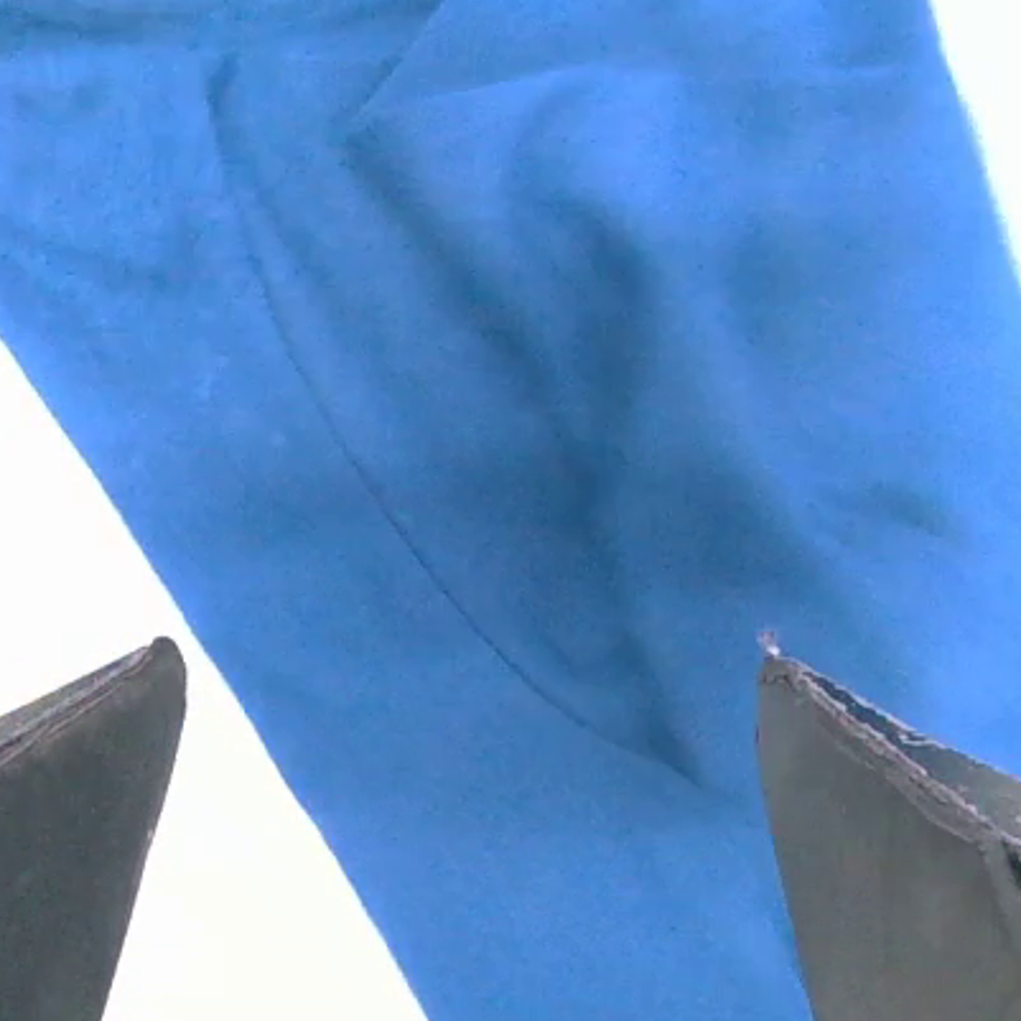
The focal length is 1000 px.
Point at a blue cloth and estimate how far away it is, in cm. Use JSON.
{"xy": [523, 322], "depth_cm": 24.5}
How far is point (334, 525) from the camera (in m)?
0.247
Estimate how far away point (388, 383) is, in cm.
24.5
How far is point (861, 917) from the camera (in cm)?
10.5
